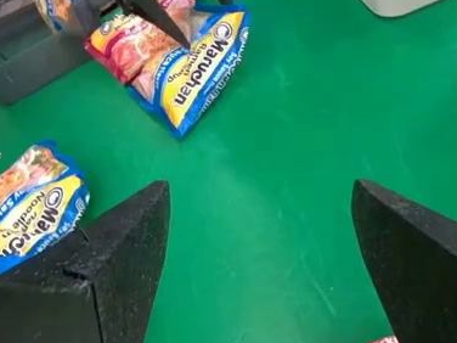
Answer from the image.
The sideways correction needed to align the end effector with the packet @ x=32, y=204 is 191 mm to the left.
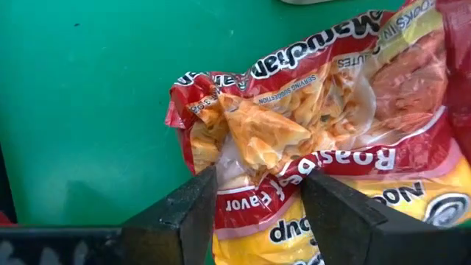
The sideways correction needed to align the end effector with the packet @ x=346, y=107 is 34 mm to the right.
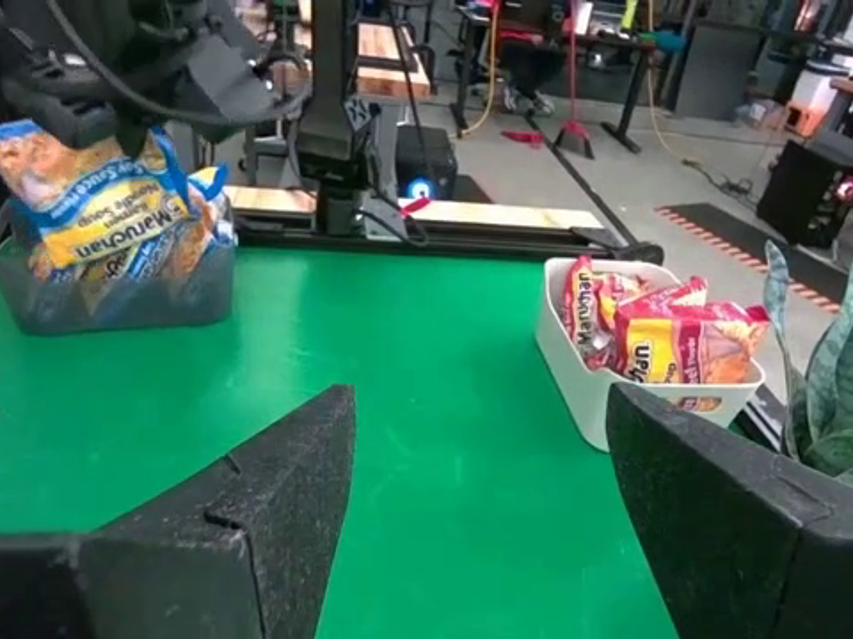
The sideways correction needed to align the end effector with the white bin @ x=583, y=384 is 103 mm to the right.
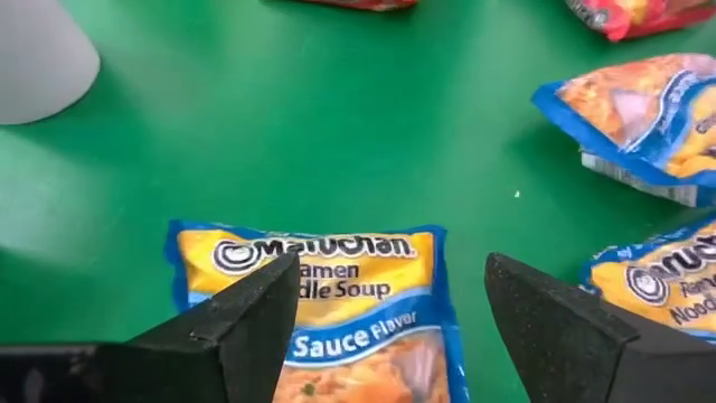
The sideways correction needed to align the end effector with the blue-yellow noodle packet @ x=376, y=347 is 4 mm to the left.
